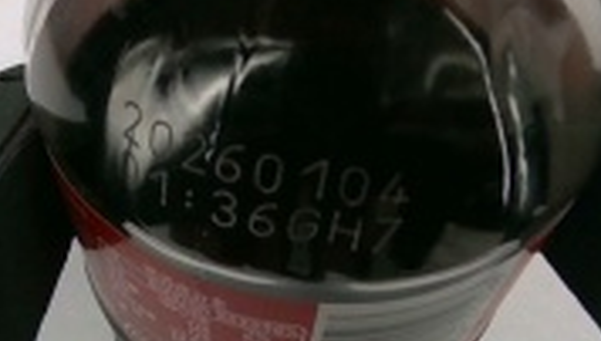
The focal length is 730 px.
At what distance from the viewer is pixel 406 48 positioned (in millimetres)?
66

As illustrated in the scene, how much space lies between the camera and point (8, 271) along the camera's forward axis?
7.9 cm

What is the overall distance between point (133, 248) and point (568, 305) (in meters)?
0.17

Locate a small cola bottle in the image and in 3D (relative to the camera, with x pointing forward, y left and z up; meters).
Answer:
(325, 116), at (0.066, -0.002, 0.005)

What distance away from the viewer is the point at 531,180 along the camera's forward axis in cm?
7.5

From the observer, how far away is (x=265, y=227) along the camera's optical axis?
6.9cm

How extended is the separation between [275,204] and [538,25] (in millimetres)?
31

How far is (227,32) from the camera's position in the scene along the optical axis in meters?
0.07

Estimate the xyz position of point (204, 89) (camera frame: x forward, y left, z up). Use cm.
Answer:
(6.7, 0.9, 0.8)

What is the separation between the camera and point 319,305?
0.237 feet

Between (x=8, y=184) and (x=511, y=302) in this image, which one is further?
(x=511, y=302)

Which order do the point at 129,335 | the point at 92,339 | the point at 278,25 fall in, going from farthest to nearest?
1. the point at 92,339
2. the point at 129,335
3. the point at 278,25

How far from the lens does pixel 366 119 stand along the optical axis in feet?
0.22

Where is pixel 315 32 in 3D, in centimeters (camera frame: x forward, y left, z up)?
(6.5, -0.1, 1.2)

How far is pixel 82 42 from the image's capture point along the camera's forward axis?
0.238ft

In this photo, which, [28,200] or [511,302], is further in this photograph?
[511,302]
